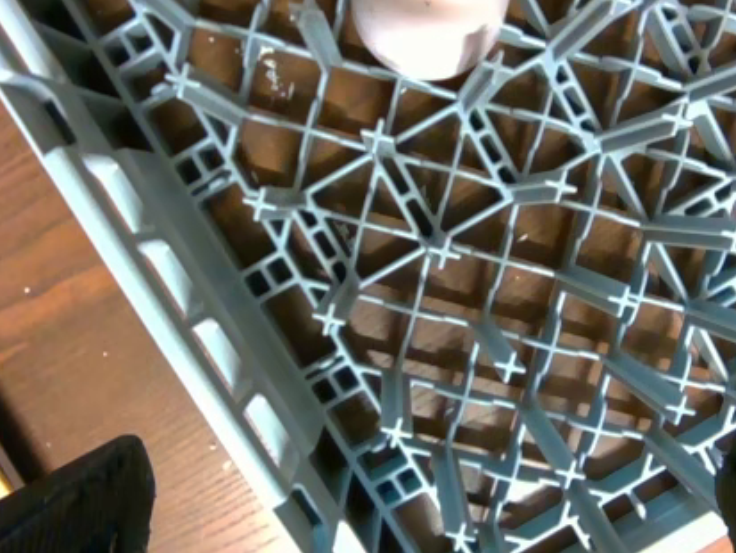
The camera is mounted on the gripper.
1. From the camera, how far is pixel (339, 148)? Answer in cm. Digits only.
30.6
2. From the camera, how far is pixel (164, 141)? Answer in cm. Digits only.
31.0
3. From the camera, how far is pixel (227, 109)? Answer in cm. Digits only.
29.9
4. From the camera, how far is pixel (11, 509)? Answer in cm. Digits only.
7.5
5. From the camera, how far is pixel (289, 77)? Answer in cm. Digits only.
30.7
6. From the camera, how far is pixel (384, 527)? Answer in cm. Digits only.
31.8
